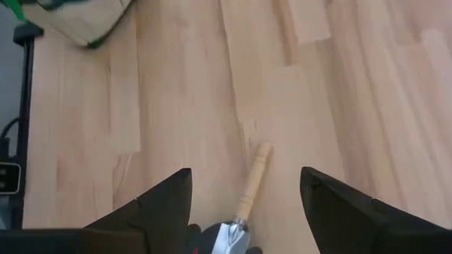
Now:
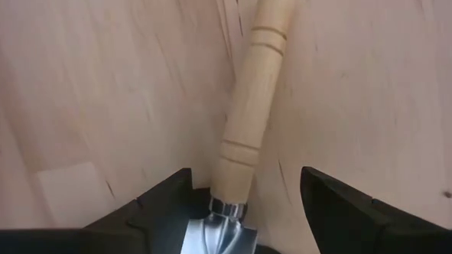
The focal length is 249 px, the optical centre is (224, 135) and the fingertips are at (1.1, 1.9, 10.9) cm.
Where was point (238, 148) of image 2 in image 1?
[245, 197]
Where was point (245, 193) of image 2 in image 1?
[246, 214]
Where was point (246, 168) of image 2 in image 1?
[248, 205]
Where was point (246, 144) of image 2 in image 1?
[249, 196]
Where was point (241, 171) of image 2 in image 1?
[246, 206]
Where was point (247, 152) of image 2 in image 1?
[249, 199]
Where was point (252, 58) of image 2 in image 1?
[253, 165]
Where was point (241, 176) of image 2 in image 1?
[246, 207]
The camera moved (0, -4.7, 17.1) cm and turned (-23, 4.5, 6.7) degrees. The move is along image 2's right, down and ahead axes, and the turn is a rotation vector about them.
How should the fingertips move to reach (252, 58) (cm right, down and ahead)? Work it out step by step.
Match in image 1: (253, 165)
Lens distortion: small, but there's too little parallax to triangulate reliably
Depth: about 11.2 cm
Right of the camera = (x - centre x) * depth / focal length = (252 - 224) * 11.2 / 249 = 1.3 cm
Down from the camera = (y - centre y) * depth / focal length = (58 - 135) * 11.2 / 249 = -3.5 cm
Offset = (right, down, depth) - fingertips = (1.3, -3.5, 11.2) - (1.1, 1.9, 10.9) = (0.2, -5.4, 0.3) cm
Would closing now pinch that exact spot? no
